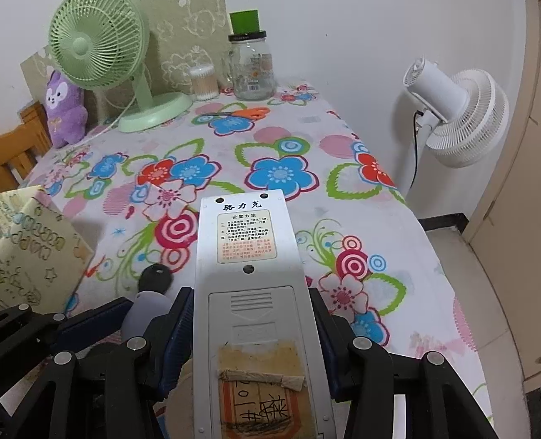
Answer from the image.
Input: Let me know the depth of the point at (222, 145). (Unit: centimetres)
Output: Approximately 34.7 cm.
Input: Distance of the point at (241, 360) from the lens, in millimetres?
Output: Approximately 73 mm.
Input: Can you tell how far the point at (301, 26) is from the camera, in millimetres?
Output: Approximately 477 mm.
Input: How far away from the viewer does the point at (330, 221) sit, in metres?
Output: Approximately 0.233 m.
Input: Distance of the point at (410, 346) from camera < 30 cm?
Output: Yes.
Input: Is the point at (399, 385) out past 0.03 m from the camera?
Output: Yes.
